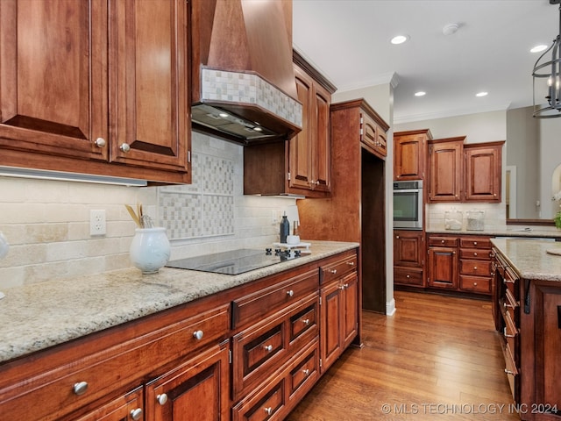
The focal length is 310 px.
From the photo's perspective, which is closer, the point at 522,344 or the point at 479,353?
the point at 522,344

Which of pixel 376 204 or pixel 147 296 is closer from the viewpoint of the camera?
pixel 147 296

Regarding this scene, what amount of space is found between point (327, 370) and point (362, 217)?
2026 millimetres

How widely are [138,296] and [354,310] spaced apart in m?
2.13

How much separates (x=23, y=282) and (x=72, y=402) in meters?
0.67

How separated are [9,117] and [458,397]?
2778mm

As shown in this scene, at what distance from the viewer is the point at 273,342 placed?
163cm

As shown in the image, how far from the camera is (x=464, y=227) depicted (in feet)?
16.8

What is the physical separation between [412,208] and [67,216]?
14.5 feet

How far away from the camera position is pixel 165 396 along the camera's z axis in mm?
1024

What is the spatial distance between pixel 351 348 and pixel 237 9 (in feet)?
9.05

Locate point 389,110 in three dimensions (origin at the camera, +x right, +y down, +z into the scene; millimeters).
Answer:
(1348, -1240, 3891)

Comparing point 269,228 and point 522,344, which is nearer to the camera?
point 522,344

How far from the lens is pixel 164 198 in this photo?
1842mm

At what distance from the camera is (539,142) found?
524 centimetres

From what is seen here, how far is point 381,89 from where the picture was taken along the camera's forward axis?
13.0 feet

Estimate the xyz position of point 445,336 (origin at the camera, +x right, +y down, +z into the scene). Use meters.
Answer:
(1.65, 1.26, 3.14)

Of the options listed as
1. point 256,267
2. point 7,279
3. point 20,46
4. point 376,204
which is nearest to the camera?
point 20,46

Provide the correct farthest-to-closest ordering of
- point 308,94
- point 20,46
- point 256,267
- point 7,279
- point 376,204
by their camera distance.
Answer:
point 376,204 → point 308,94 → point 256,267 → point 7,279 → point 20,46

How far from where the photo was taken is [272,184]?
2.38m

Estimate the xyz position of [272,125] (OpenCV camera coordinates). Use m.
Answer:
(-0.05, -0.54, 2.00)

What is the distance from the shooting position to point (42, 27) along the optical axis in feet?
3.21

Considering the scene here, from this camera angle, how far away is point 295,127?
2.01m
